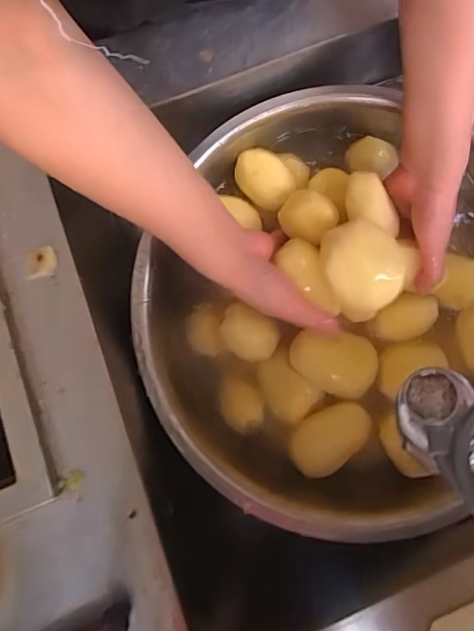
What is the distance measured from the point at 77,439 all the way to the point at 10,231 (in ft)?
0.549

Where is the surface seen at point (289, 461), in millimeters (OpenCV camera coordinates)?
(53, 127, 473)

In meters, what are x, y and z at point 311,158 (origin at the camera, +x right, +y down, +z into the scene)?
(0.080, -0.169, 0.474)

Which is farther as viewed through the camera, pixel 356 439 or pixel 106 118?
pixel 356 439

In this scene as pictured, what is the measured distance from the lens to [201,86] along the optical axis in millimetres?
379

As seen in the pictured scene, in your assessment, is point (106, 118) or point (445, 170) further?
point (445, 170)

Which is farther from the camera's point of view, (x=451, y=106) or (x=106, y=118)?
(x=451, y=106)

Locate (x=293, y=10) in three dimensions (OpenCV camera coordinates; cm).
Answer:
(4.9, -27.0, 36.5)

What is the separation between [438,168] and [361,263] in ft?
0.339

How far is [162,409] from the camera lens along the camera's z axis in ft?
1.418

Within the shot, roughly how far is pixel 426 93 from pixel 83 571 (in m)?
0.423

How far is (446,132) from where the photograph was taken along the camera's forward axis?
1.100 feet

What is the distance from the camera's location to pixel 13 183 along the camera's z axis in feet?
1.288

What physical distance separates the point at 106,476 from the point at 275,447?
15.7cm

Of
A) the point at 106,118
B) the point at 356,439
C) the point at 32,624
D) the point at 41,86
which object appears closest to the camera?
the point at 41,86

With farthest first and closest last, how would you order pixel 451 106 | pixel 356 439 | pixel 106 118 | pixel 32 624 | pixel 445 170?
1. pixel 356 439
2. pixel 32 624
3. pixel 445 170
4. pixel 451 106
5. pixel 106 118

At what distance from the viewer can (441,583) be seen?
36.8 cm

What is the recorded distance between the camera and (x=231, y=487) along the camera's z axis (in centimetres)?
43.8

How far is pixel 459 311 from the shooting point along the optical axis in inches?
17.95

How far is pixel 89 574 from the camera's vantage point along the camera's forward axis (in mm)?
388

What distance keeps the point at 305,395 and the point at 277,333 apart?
6.2 centimetres

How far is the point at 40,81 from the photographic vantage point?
9.84 inches

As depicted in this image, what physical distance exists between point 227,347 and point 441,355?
8.16 inches
